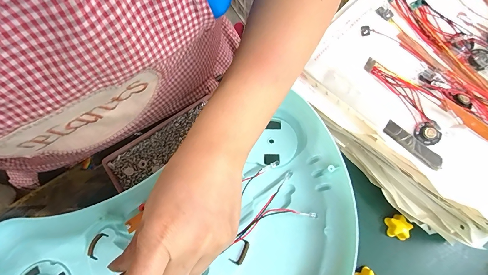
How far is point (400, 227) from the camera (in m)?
0.277
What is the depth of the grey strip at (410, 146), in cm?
29.8
